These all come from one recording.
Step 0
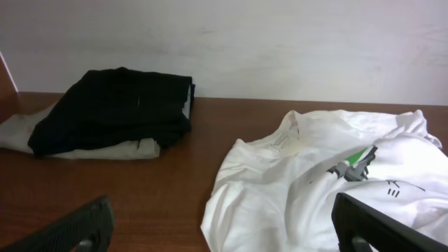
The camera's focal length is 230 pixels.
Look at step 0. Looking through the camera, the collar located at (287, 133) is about 0.446 m away.
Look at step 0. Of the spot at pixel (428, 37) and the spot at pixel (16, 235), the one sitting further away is the spot at pixel (428, 37).
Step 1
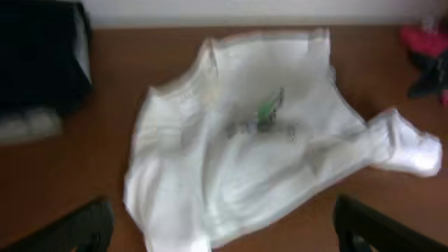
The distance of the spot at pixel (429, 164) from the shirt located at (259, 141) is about 0.317 m.
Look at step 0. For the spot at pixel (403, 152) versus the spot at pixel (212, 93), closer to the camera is the spot at pixel (403, 152).
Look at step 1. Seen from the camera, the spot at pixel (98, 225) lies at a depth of 0.084 m.
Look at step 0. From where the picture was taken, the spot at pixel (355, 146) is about 0.434 m away.
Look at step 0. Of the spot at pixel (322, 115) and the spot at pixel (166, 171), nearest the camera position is the spot at pixel (166, 171).
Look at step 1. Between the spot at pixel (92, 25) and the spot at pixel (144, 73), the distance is 0.186 m.
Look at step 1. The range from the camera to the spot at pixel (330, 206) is 0.334 m.
